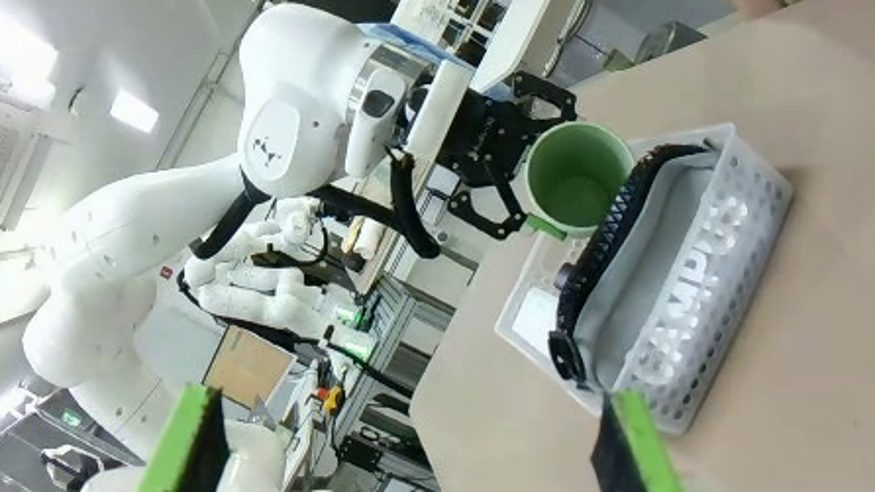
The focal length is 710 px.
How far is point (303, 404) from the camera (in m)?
2.64
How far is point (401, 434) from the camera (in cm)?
238.7
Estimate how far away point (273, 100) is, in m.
0.63
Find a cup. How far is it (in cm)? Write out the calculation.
Location: (573, 175)
Edges: (545, 229), (597, 126)
Apparent size = sqrt((597 - 545)^2 + (229 - 126)^2) = 115 px
Actual size ≈ 9.7 cm
Distance from the camera = focal length * actual size / apparent size = 710 * 9.7 / 115 = 59.9 cm
